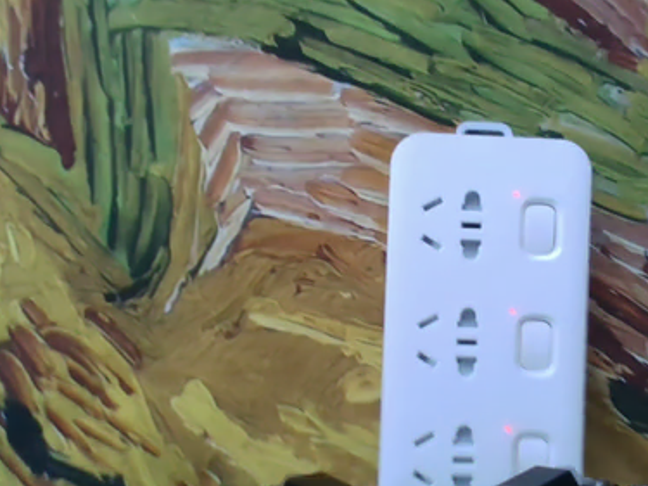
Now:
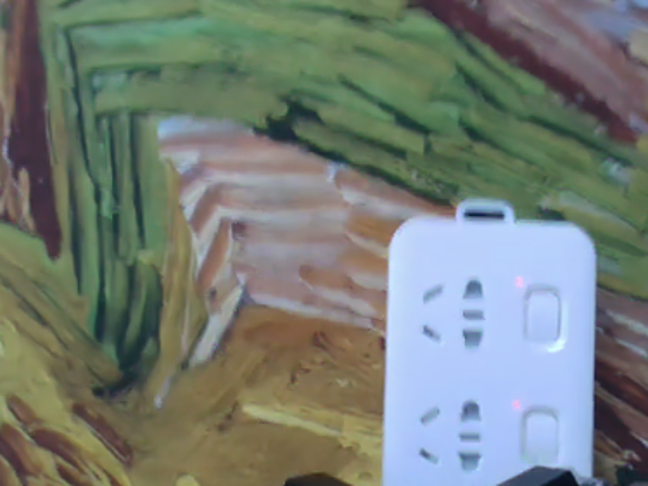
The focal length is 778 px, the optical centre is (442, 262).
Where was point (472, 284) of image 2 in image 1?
[471, 195]
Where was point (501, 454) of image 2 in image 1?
[497, 358]
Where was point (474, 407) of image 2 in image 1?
[471, 313]
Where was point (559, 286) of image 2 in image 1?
[555, 199]
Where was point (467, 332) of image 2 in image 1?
[465, 241]
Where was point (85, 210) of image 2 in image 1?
[99, 121]
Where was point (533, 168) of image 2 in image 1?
[533, 90]
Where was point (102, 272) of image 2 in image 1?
[115, 182]
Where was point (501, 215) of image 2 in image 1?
[501, 131]
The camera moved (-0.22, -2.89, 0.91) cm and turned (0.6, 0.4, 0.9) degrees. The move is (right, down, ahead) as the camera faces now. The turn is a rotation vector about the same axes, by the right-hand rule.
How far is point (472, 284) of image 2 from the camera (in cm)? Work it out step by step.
Same point in image 1: (471, 195)
Lens distortion: small
Corrected for the turn = (471, 195) rotated by (-0.6, -0.4, -0.9) degrees = (465, 203)
Shift in y = 203 − 284 = -81 px
Pixels from centre = 203 − 262 = -59 px
Depth = (focal length × move down − pixels from centre × move ahead) / shift = (778 × (-2.89) − (-59) × 0.91) / (-81) = (-2248.42 − (-53.69)) / (-81) = -2194.73 / (-81) = 27.1 cm
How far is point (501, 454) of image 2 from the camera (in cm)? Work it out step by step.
Same point in image 1: (497, 358)
Lens distortion: small
Corrected for the turn = (497, 358) rotated by (-0.6, -0.4, -0.9) degrees = (493, 365)
Shift in y = 365 − 454 = -89 px
Pixels from centre = 365 − 262 = 103 px
Depth = (focal length × move down − pixels from centre × move ahead) / shift = (778 × (-2.89) − 103 × 0.91) / (-89) = (-2248.42 − 93.73) / (-89) = -2342.15 / (-89) = 26.3 cm
